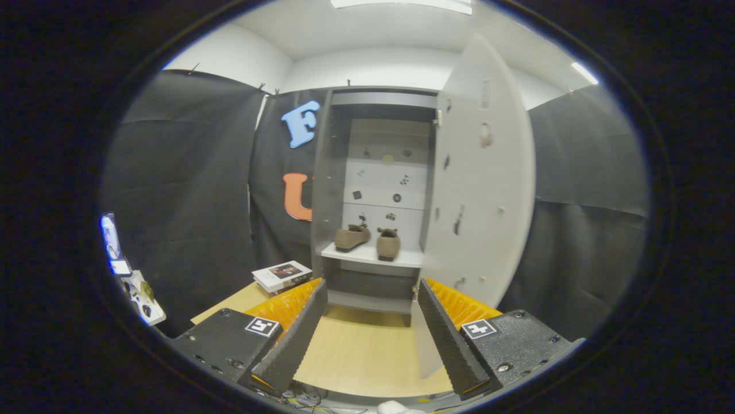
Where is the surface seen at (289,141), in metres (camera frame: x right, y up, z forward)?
(-0.488, 0.453, 0.931)

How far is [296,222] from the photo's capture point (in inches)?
38.15

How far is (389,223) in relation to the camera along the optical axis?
791 millimetres

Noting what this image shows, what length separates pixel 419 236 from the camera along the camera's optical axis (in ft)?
2.57

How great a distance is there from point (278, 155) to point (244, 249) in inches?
27.62

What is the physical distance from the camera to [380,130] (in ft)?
2.48

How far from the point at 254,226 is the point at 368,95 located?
1.05 m

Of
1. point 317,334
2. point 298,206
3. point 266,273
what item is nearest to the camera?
point 317,334

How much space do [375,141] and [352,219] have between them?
1.339ft

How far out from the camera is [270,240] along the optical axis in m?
1.00

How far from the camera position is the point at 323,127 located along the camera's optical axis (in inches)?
20.27

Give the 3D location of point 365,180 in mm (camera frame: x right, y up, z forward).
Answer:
(-32, 140, 784)

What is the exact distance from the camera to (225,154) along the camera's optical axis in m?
0.75

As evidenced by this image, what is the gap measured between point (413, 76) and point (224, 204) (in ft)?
4.83

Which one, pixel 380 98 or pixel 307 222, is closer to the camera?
pixel 380 98

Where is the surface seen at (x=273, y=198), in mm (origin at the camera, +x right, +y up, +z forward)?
(-577, 68, 959)

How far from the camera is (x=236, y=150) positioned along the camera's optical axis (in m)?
0.81

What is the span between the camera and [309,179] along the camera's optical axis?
3.093 feet

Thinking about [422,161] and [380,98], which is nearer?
[380,98]

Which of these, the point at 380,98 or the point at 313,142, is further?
the point at 313,142

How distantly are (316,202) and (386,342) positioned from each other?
619mm

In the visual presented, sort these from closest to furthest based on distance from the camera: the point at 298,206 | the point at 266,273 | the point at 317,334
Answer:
the point at 317,334
the point at 266,273
the point at 298,206

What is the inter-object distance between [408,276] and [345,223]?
1.346ft
